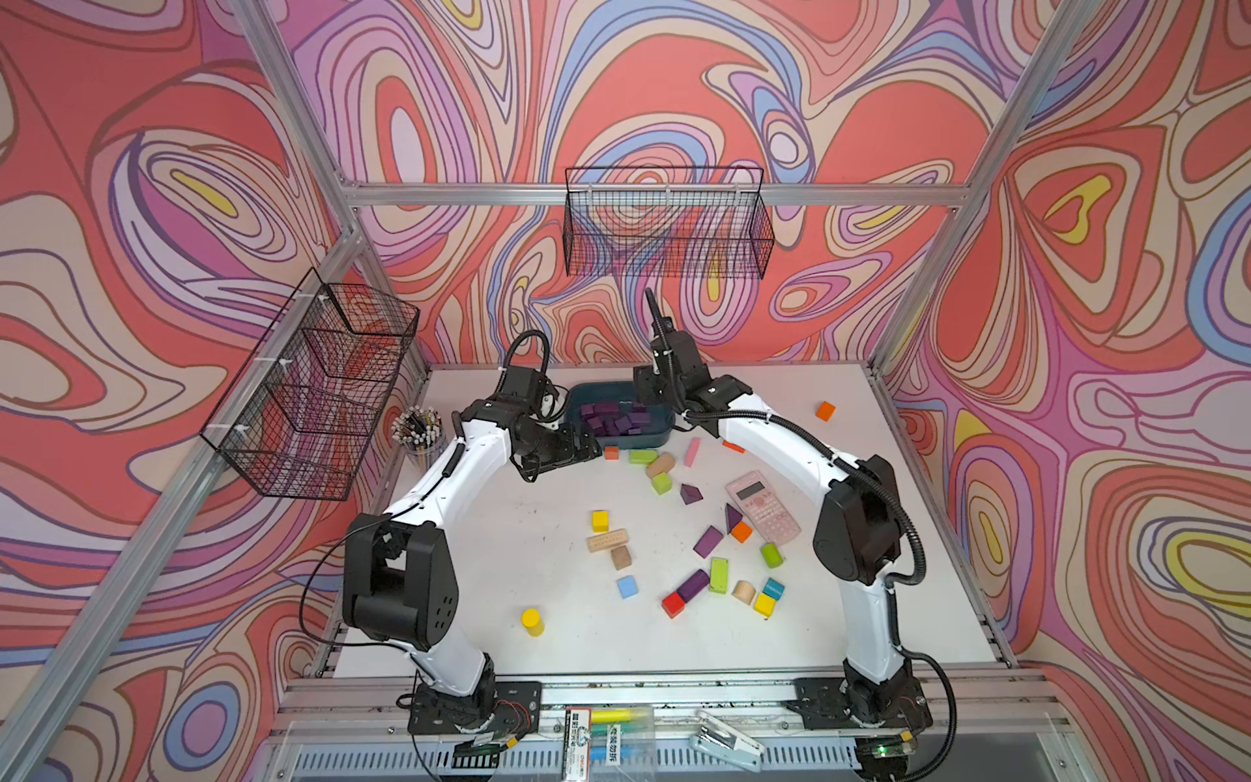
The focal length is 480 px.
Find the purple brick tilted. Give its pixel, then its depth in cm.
(612, 427), 107.3 cm
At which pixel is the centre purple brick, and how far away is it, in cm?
(711, 538), 92.6 cm
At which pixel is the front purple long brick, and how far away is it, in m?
(699, 579), 0.861 m
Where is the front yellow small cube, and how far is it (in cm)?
(765, 605), 84.6 cm
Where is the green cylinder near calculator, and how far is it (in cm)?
(770, 552), 89.2 cm
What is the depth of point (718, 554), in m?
0.917
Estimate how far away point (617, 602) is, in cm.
86.4
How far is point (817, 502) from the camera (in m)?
0.560
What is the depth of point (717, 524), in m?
0.938
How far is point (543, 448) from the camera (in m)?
0.745
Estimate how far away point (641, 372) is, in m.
0.807
